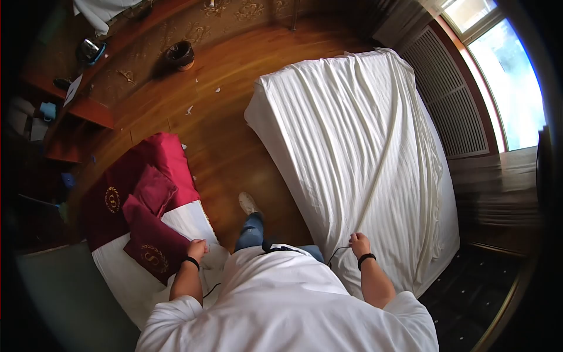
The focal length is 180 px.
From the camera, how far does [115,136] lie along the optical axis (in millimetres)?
1369

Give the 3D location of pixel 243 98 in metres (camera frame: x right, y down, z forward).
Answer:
(-0.274, -0.616, 1.401)

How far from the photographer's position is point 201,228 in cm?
102.2

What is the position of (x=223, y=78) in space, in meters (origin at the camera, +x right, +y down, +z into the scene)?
(-0.459, -0.818, 1.371)

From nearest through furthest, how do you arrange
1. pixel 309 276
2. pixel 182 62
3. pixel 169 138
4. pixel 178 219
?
pixel 309 276 < pixel 178 219 < pixel 169 138 < pixel 182 62

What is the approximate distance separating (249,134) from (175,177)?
67.5 cm

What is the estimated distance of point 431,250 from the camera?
2.885ft

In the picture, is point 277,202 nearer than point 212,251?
No

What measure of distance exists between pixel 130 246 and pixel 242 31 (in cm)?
205.2

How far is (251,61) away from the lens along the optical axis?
138.9cm

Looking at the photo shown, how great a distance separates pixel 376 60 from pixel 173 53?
1689 mm

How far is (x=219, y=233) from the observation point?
1365 millimetres

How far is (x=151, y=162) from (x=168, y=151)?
133 millimetres

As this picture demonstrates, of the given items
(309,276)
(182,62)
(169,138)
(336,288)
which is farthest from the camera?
(182,62)

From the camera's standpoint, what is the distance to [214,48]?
1388 mm

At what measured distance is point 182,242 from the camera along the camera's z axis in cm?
81.8

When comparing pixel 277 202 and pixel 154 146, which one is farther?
pixel 277 202

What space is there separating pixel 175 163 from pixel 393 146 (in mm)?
1367

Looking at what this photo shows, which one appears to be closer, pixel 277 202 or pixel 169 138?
pixel 169 138

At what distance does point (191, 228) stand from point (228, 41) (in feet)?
5.551

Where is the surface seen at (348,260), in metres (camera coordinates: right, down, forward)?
(0.428, 0.520, 0.916)

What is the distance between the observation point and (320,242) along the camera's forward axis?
3.357 ft

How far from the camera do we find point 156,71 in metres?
1.273
